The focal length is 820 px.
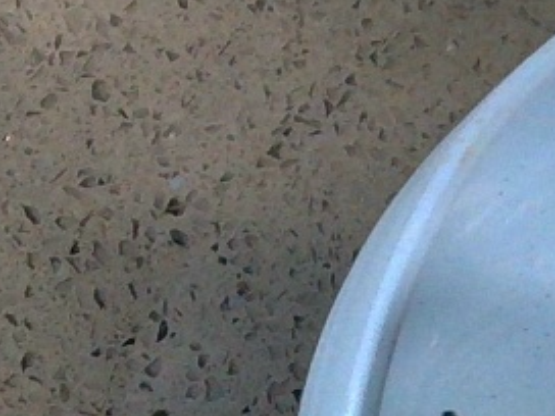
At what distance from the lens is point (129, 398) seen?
0.120m

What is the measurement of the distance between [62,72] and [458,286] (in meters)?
0.069

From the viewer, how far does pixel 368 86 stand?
14.4cm

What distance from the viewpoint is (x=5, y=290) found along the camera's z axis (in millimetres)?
116

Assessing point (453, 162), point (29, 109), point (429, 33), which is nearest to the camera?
point (453, 162)

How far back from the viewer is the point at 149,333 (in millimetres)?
123

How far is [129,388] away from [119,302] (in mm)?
13

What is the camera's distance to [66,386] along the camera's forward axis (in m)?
0.117

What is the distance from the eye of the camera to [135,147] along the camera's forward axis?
12.7 centimetres

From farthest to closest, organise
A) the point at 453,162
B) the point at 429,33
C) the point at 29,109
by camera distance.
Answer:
the point at 429,33, the point at 29,109, the point at 453,162

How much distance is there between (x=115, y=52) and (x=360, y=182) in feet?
0.151

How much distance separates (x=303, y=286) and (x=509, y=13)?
0.217ft

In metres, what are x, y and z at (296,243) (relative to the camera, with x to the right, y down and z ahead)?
(0.003, 0.006, 0.134)

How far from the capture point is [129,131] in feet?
0.416

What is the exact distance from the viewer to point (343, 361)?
0.255ft

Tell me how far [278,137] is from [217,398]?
1.73 inches

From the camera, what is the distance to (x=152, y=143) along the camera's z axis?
128mm

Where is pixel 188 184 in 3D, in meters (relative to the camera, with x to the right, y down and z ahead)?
(-0.014, -0.004, 0.129)

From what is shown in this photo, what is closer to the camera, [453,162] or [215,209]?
[453,162]

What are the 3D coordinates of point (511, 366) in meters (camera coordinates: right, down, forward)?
(0.038, 0.026, 0.134)

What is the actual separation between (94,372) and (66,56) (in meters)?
0.049

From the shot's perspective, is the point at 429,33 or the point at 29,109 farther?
the point at 429,33
